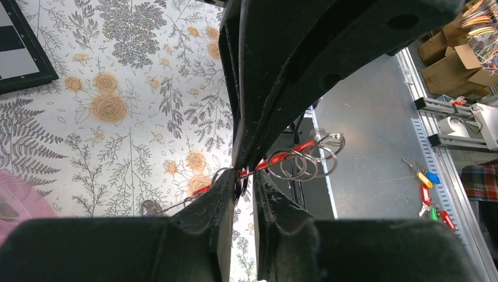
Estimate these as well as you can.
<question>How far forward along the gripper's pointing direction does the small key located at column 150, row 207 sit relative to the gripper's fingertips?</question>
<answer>about 0.066 m</answer>
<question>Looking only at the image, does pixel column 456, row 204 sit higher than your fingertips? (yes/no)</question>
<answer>no</answer>
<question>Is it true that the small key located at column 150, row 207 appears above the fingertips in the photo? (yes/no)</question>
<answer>no</answer>
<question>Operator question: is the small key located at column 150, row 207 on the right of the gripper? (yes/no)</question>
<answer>no</answer>
